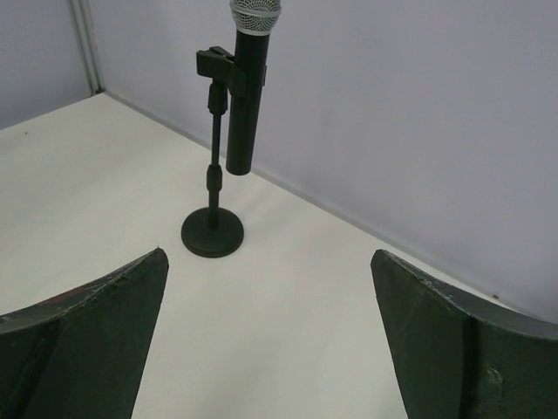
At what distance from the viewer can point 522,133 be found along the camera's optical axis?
481 mm

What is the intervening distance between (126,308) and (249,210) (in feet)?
1.830

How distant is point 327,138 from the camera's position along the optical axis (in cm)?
65.0

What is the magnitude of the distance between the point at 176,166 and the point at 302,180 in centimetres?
27.0

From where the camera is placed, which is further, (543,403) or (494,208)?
(494,208)

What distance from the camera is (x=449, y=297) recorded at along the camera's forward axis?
0.094 m

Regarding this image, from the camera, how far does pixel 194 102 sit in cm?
77.8

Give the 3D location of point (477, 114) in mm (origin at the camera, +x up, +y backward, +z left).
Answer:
(143, -498, -292)

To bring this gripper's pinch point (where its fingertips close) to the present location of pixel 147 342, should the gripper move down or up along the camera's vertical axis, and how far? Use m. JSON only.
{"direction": "down", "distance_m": 0.028}

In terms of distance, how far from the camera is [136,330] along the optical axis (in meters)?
0.115

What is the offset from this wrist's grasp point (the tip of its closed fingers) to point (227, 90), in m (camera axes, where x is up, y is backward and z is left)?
(0.172, -0.275, 0.060)

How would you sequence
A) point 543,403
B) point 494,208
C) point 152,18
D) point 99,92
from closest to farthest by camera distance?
1. point 543,403
2. point 494,208
3. point 152,18
4. point 99,92

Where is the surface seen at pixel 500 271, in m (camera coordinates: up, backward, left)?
(-0.107, -0.609, -0.399)

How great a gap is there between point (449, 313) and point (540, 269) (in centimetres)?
63.0

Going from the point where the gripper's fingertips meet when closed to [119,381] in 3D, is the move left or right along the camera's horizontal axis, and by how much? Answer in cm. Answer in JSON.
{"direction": "left", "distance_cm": 4.5}

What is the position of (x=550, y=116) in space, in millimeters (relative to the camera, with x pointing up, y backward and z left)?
(129, -453, -365)

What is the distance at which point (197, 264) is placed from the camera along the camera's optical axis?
0.559 m

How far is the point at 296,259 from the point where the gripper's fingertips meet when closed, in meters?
0.455

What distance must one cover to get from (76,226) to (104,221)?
43 mm

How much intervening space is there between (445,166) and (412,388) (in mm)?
529

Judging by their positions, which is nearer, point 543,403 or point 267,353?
point 543,403

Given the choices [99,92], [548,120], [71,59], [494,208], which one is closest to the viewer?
[548,120]

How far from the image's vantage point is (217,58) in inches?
15.14

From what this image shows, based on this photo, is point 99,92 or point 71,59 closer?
point 71,59

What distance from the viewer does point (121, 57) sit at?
824 millimetres

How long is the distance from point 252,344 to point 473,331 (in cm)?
44.2

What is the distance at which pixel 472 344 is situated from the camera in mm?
75
